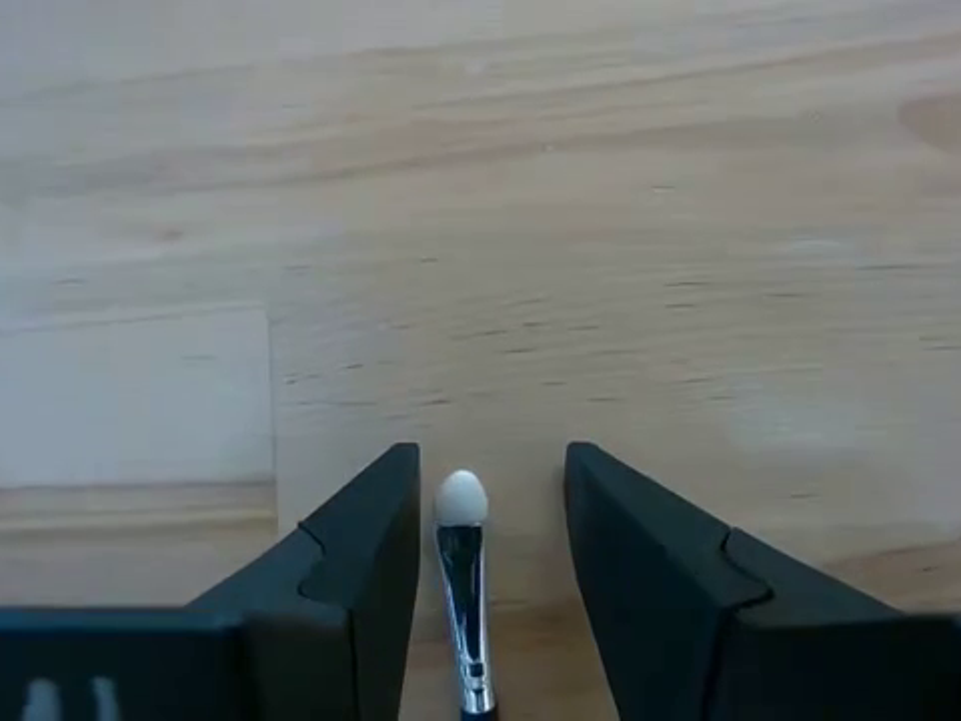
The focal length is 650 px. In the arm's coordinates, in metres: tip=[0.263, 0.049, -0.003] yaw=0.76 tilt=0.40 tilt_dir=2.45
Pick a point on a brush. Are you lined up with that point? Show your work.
Brush: at (463, 497)
Where the gripper would land: (501, 474)
Offset right in the image ≈ -0.007 m
Offset up in the image ≈ -0.004 m
Image right, in the arm's axes = (cos(yaw), sin(yaw)) = (cos(0.76), sin(0.76)) = (0.725, 0.689)
Image up, in the arm's axes = (-sin(yaw), cos(yaw)) = (-0.689, 0.725)
Move = offset right * image right + offset up * image up = -0.007 * (0.725, 0.689) + (-0.004) * (-0.689, 0.725) = (-0.002, -0.008) m
Target = tip + move = (0.263, 0.049) + (-0.002, -0.008) = (0.261, 0.041) m
Distance to move = sqrt((-0.002)^2 + (-0.008)^2) = 0.008 m
Lined up (within 0.02 m)? 0.008 < 0.02, so yes
